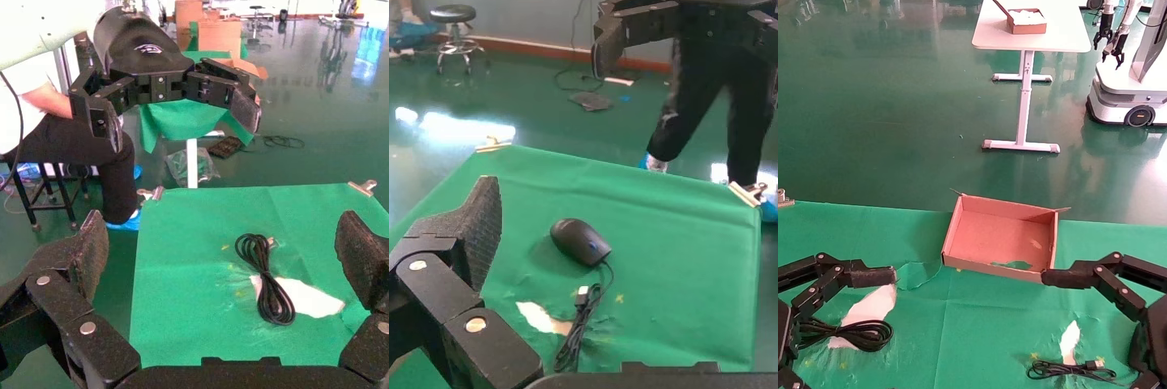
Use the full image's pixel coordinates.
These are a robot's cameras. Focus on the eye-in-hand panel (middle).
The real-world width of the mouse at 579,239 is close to 0.06 m.
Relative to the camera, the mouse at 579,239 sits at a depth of 0.71 m.
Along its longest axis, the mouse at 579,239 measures 0.10 m.
